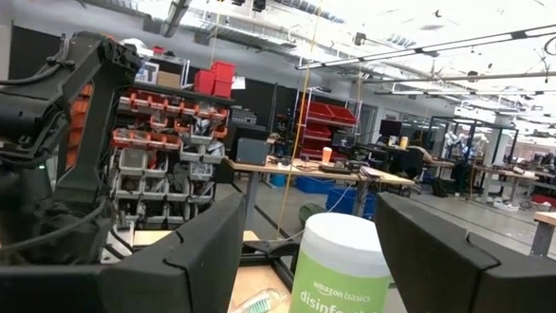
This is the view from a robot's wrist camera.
Input: What's the distance to pixel (x=526, y=246) from the camera position?
Output: 3.80 m
Input: Pixel (x=445, y=124) — depth?
Output: 5.78 m
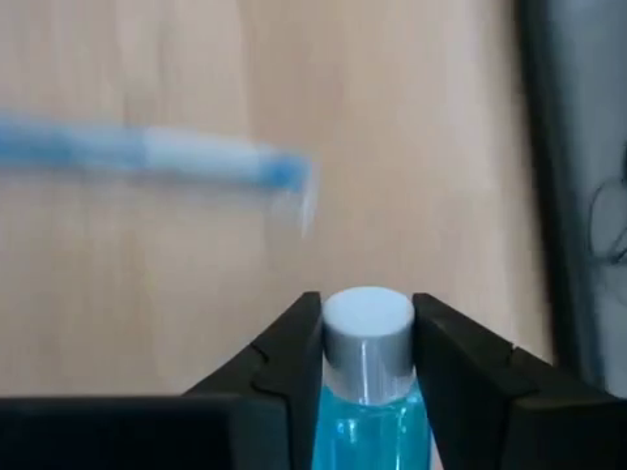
Input: What's the distance to pixel (x=271, y=89) from the camera position?
Output: 0.17 m
Input: Pixel (x=600, y=149) — depth?
Output: 0.24 m
